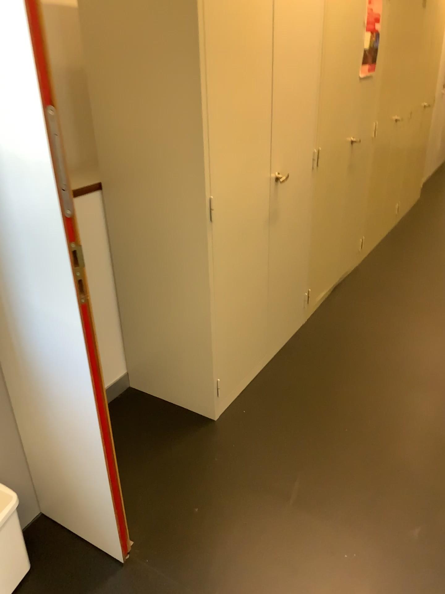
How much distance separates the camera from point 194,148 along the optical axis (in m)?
1.67

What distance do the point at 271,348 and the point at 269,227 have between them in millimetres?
680

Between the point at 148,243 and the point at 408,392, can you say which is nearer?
the point at 148,243

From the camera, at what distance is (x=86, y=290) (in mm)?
1232

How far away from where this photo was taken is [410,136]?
442cm

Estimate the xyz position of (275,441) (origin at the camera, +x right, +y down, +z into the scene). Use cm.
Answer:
(22, 62, 205)

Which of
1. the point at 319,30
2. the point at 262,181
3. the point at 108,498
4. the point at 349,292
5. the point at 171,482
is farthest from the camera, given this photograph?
the point at 349,292

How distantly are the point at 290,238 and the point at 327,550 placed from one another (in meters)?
1.40

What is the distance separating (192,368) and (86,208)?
2.61ft

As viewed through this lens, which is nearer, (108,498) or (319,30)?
(108,498)

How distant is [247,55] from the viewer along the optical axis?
178 cm

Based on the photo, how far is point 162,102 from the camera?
1676 millimetres

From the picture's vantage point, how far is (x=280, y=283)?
2.49m

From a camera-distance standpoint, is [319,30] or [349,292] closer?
[319,30]

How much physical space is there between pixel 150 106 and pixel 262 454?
1.38 m

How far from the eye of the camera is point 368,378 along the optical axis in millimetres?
2400

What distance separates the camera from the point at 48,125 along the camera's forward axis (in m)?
1.00

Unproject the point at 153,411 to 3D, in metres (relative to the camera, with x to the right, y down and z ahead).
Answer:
(-0.31, 0.55, 2.25)

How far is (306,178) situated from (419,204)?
111 inches

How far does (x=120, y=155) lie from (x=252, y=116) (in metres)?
0.53

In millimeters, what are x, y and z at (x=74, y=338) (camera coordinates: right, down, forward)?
(-368, 120, 1235)

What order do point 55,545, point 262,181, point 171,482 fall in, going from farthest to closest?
point 262,181
point 171,482
point 55,545

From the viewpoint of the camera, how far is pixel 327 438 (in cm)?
205
